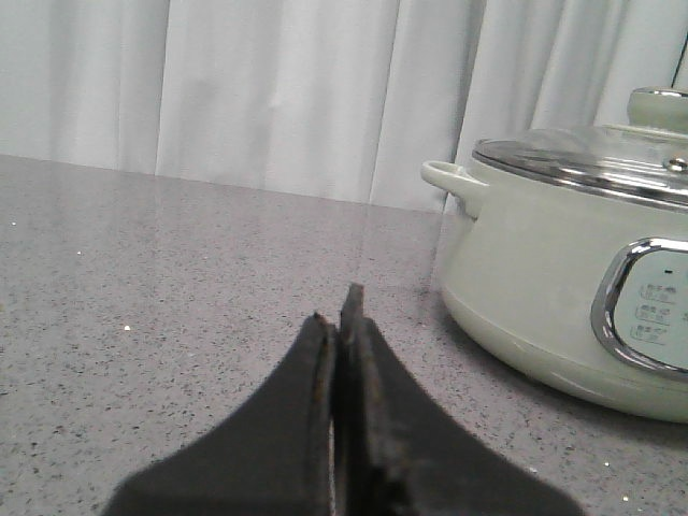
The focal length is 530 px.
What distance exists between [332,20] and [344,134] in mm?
153

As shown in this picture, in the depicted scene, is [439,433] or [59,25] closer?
[439,433]

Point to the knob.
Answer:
[658, 106]

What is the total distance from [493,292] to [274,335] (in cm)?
14.8

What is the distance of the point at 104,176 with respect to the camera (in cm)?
73.7

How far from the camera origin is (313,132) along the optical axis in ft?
2.516

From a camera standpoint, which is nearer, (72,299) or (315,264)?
(72,299)

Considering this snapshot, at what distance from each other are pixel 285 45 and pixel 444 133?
0.257 metres

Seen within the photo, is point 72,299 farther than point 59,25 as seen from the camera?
No

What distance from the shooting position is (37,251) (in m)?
0.450

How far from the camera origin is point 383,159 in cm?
77.7

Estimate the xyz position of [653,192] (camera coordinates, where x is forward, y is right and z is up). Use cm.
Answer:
(27.6, 16.0, 2.1)

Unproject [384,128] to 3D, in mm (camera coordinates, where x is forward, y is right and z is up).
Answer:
(761, 57, 153)

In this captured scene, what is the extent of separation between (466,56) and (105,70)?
0.498 m

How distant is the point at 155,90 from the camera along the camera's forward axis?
74.1 centimetres

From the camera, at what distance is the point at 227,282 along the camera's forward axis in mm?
437

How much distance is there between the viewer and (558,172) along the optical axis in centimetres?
30.3

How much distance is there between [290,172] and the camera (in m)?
0.787
